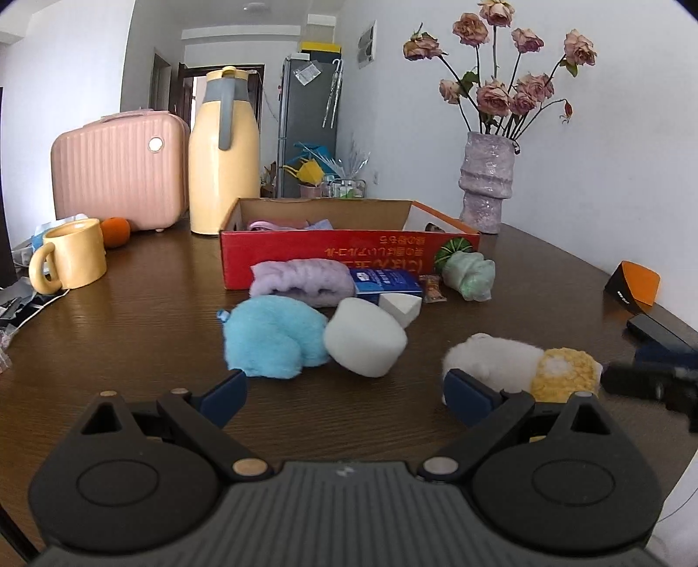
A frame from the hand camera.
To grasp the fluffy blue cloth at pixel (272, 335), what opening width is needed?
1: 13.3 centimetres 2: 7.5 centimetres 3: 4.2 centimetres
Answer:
2
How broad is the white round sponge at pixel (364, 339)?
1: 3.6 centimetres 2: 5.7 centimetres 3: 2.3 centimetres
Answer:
2
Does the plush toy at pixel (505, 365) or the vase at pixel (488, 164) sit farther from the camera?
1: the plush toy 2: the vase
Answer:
2
